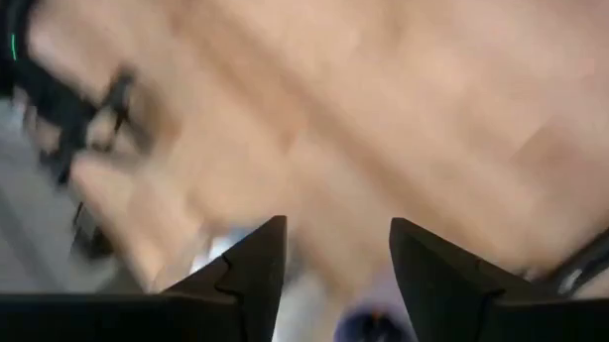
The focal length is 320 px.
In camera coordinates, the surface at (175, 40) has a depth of 18.8 in.
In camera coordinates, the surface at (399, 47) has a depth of 14.4 in.
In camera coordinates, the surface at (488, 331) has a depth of 2.2 in.
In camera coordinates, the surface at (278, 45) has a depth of 16.5 in.
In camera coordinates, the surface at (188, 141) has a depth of 18.7 in.
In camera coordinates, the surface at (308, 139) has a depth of 16.1 in.
